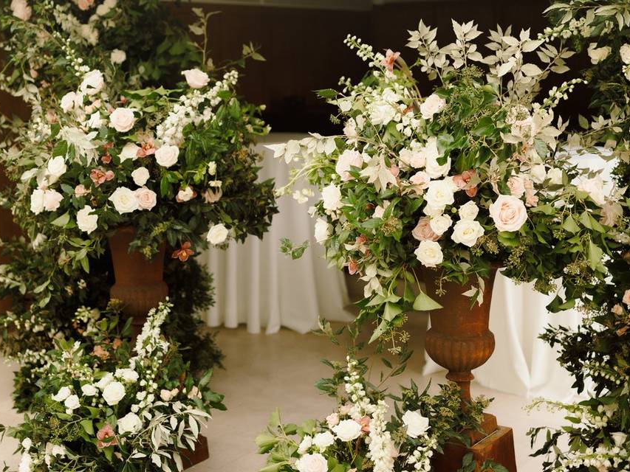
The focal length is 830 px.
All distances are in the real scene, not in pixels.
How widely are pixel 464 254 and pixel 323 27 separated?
5.47 m

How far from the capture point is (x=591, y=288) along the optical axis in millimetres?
2070

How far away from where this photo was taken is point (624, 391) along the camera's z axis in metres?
2.08

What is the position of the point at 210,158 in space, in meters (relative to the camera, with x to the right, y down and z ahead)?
(-0.33, -0.25, 2.64)

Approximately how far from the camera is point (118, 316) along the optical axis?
9.69ft

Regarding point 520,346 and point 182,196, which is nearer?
point 182,196

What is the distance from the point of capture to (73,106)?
105 inches

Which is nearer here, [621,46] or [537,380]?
[621,46]

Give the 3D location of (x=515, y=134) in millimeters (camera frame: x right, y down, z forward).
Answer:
(451, -229, 1870)

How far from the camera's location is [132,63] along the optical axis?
11.1ft

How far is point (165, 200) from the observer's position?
2.74m

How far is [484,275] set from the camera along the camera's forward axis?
1957 millimetres

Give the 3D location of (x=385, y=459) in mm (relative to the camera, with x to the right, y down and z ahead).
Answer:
(170, 542, 2011)

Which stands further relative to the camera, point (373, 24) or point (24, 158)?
point (373, 24)

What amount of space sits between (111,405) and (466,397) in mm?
1044

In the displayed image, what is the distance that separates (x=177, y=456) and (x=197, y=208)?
776 millimetres

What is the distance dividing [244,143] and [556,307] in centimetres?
138

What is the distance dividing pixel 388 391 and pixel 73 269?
145cm

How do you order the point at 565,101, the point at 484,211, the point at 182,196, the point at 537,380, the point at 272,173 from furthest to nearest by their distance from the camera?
the point at 565,101 → the point at 272,173 → the point at 537,380 → the point at 182,196 → the point at 484,211

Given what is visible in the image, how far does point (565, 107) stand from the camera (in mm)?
6701

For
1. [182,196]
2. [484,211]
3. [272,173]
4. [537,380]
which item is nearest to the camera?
[484,211]

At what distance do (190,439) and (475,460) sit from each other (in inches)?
34.2

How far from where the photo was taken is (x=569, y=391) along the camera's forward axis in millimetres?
3403
